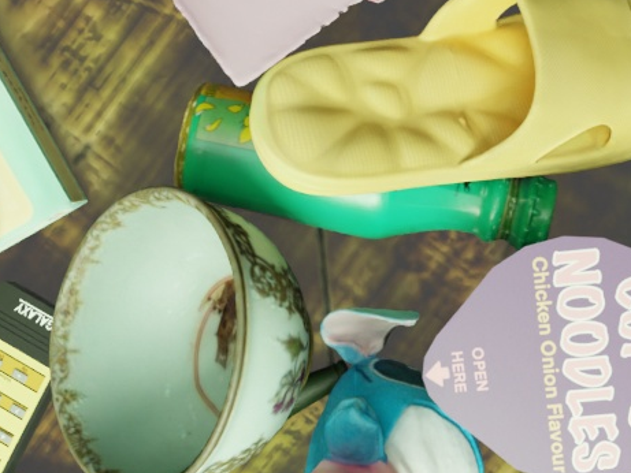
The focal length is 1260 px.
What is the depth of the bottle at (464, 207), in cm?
70.5
